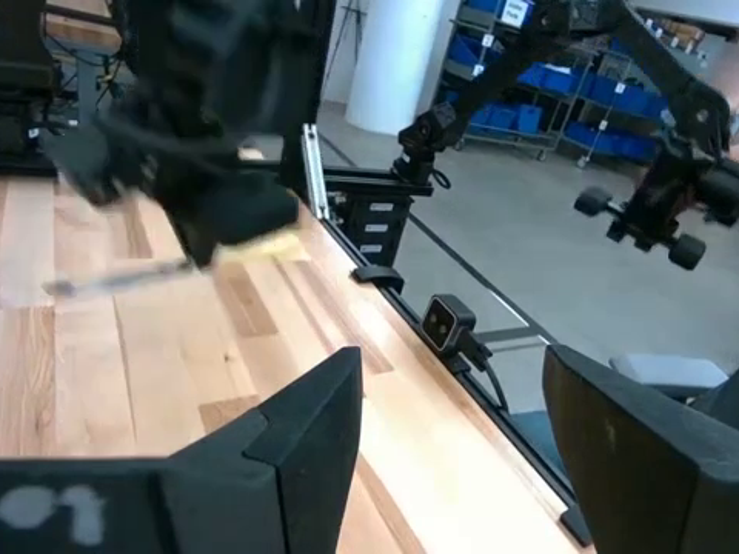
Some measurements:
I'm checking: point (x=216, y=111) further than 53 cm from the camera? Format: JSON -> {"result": false}
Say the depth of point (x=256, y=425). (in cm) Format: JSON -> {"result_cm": 7}
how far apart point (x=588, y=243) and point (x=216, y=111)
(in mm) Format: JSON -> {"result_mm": 3644}
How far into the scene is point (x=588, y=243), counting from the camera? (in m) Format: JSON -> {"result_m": 3.50}
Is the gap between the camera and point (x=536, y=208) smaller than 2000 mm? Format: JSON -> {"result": false}
